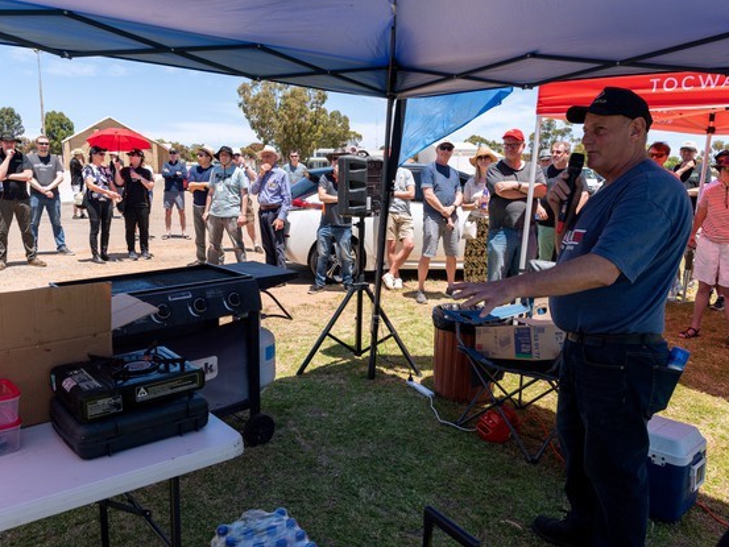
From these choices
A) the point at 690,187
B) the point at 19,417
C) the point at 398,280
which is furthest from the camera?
the point at 690,187

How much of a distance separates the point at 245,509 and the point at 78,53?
9.80ft

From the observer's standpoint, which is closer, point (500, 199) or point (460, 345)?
point (460, 345)

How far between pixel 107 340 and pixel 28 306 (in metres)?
0.29

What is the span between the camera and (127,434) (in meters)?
1.61

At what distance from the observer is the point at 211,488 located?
2.95 m

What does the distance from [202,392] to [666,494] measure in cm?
261

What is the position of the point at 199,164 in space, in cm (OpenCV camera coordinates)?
(-291, -193, 947)

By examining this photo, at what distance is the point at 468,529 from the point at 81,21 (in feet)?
11.0

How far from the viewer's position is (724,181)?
5597mm

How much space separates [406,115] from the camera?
185 inches

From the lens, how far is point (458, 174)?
7.14 meters

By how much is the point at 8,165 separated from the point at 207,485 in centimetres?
710

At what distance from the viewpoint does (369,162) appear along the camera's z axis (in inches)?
179

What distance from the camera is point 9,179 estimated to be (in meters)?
7.98

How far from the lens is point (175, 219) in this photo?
16.0 metres

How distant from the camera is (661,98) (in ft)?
17.9

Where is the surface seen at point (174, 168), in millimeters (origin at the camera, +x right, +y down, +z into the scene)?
(-3999, -2221, 11302)

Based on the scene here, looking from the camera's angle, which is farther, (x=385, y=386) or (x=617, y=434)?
(x=385, y=386)

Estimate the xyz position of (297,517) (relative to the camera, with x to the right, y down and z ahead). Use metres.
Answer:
(-0.34, 1.23, 2.73)

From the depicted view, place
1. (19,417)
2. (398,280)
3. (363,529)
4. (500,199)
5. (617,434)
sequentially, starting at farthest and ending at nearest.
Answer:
(398,280) > (500,199) > (363,529) > (617,434) > (19,417)

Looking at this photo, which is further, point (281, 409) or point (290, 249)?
point (290, 249)

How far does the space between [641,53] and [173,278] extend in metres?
3.08
